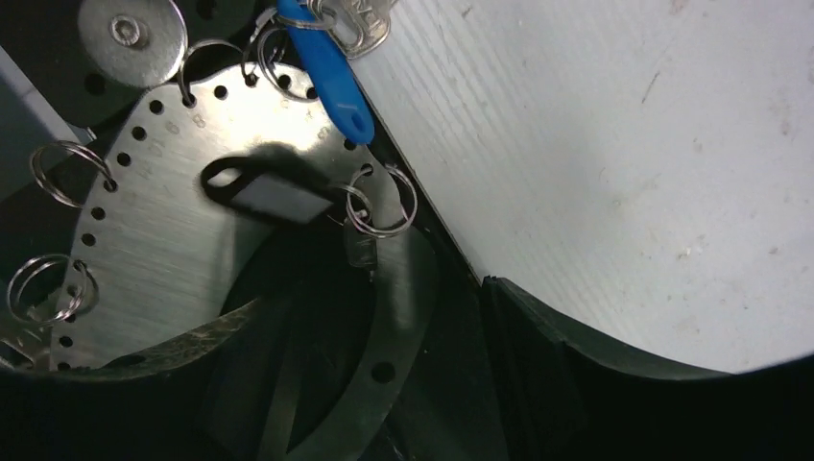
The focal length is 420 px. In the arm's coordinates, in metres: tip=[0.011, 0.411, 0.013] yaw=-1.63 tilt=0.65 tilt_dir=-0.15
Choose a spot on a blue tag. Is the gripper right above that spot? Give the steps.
Blue tag: pixel (326, 67)
Going straight down, the gripper lands at: (395, 280)
Offset right in the picture ~ -0.021 m
Offset up in the picture ~ 0.071 m
Picture right, in the arm's axes = (cos(yaw), sin(yaw)) = (cos(-1.63), sin(-1.63)) = (-0.059, -0.998)
Picture up, in the arm's axes = (-sin(yaw), cos(yaw)) = (0.998, -0.059)
Move = offset right * picture right + offset up * picture up = -0.021 * (-0.059, -0.998) + 0.071 * (0.998, -0.059) = (0.072, 0.017) m
Goal = tip + move = (0.011, 0.411) + (0.072, 0.017) = (0.083, 0.428) m
Distance to move = sqrt(0.072**2 + 0.017**2) = 0.074 m
Lined up (within 0.02 m)? 0.074 >= 0.02, so no
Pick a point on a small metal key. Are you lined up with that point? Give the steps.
Small metal key: pixel (360, 253)
Going straight down, the gripper lands at: (395, 280)
Offset right in the picture ~ -0.013 m
Offset up in the picture ~ 0.011 m
Picture right, in the arm's axes = (cos(yaw), sin(yaw)) = (cos(-1.63), sin(-1.63)) = (-0.059, -0.998)
Picture up, in the arm's axes = (-sin(yaw), cos(yaw)) = (0.998, -0.059)
Move = offset right * picture right + offset up * picture up = -0.013 * (-0.059, -0.998) + 0.011 * (0.998, -0.059) = (0.012, 0.012) m
Goal = tip + move = (0.011, 0.411) + (0.012, 0.012) = (0.023, 0.423) m
Distance to move = sqrt(0.012**2 + 0.012**2) = 0.017 m
Lined up (within 0.02 m)? 0.017 < 0.02, so yes
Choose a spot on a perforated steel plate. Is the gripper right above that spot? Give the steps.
Perforated steel plate: pixel (145, 240)
Going straight down, the gripper lands at: (395, 280)
Offset right in the picture ~ -0.084 m
Offset up in the picture ~ 0.016 m
Picture right, in the arm's axes = (cos(yaw), sin(yaw)) = (cos(-1.63), sin(-1.63)) = (-0.059, -0.998)
Picture up, in the arm's axes = (-sin(yaw), cos(yaw)) = (0.998, -0.059)
Move = offset right * picture right + offset up * picture up = -0.084 * (-0.059, -0.998) + 0.016 * (0.998, -0.059) = (0.021, 0.083) m
Goal = tip + move = (0.011, 0.411) + (0.021, 0.083) = (0.032, 0.494) m
Distance to move = sqrt(0.021**2 + 0.083**2) = 0.086 m
Lined up (within 0.02 m)? 0.086 >= 0.02, so no
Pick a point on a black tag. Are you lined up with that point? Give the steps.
Black tag: pixel (274, 197)
Going straight down, the gripper lands at: (395, 280)
Offset right in the picture ~ -0.041 m
Offset up in the picture ~ 0.031 m
Picture right, in the arm's axes = (cos(yaw), sin(yaw)) = (cos(-1.63), sin(-1.63)) = (-0.059, -0.998)
Picture up, in the arm's axes = (-sin(yaw), cos(yaw)) = (0.998, -0.059)
Move = offset right * picture right + offset up * picture up = -0.041 * (-0.059, -0.998) + 0.031 * (0.998, -0.059) = (0.033, 0.039) m
Goal = tip + move = (0.011, 0.411) + (0.033, 0.039) = (0.044, 0.450) m
Distance to move = sqrt(0.033**2 + 0.039**2) = 0.051 m
Lined up (within 0.02 m)? 0.051 >= 0.02, so no
